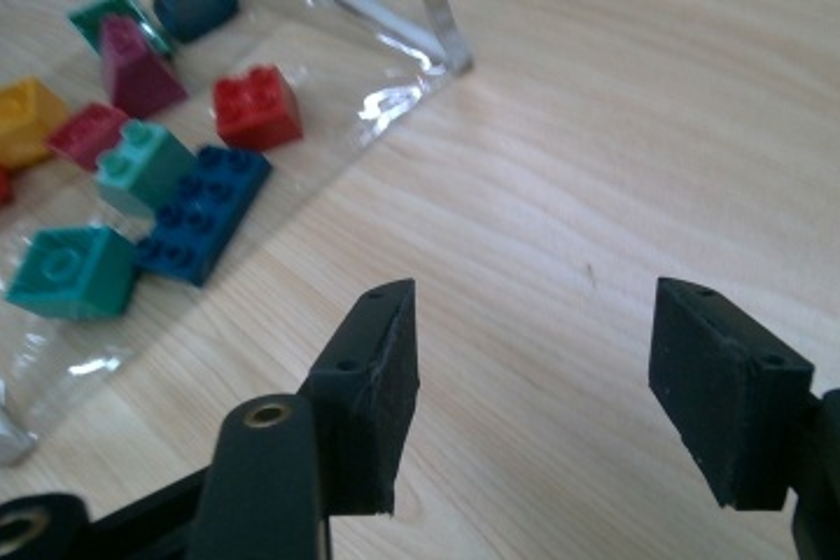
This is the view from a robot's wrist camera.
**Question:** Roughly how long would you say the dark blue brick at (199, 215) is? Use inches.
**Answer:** I'd say 2.5 inches.

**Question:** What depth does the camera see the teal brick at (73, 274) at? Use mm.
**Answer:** Somewhere near 199 millimetres.

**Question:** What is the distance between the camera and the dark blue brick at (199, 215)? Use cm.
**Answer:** Roughly 20.9 centimetres.

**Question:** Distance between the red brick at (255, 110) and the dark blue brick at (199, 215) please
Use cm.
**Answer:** It's about 5.2 centimetres.

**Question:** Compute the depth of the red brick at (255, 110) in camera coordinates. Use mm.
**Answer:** Close to 221 millimetres.

